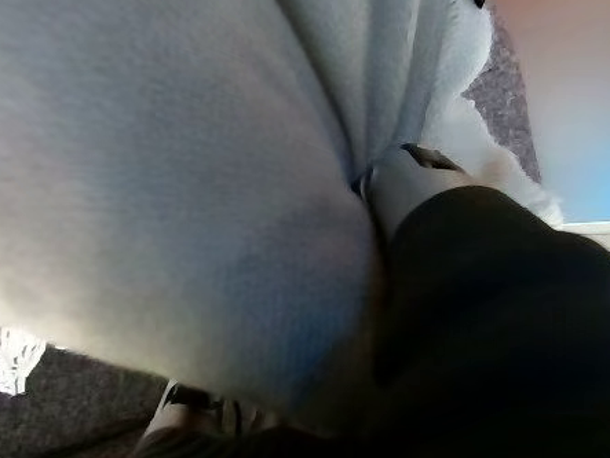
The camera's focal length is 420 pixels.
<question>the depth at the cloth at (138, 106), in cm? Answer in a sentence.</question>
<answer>The depth of the cloth at (138, 106) is 6.1 cm.</answer>
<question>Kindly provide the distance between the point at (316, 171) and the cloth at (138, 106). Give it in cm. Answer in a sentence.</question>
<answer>The distance from the point at (316, 171) to the cloth at (138, 106) is 3.0 cm.</answer>
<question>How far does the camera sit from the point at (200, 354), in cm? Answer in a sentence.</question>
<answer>From where the picture was taken, the point at (200, 354) is about 6.8 cm away.</answer>
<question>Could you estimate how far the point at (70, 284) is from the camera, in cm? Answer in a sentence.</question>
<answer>The point at (70, 284) sits 6.1 cm from the camera.</answer>
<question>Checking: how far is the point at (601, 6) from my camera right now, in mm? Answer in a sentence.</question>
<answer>The camera sees the point at (601, 6) at a depth of 625 mm.</answer>
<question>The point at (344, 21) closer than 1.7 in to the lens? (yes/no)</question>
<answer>No</answer>
